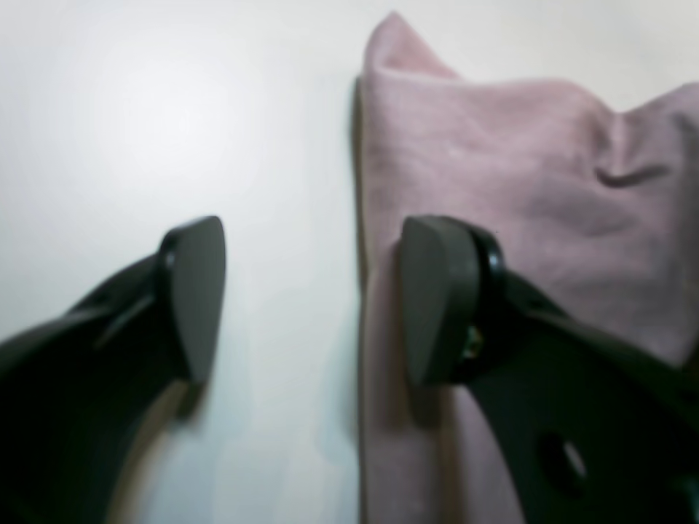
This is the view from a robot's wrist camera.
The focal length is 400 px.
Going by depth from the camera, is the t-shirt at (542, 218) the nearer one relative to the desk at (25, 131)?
No
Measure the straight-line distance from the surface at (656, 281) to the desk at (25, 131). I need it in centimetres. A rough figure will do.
Approx. 21 centimeters
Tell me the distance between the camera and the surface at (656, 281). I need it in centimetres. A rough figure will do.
Approx. 15 centimeters
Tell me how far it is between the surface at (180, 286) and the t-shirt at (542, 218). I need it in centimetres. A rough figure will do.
Approx. 13 centimeters
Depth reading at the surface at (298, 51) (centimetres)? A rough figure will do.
Approx. 14 centimeters
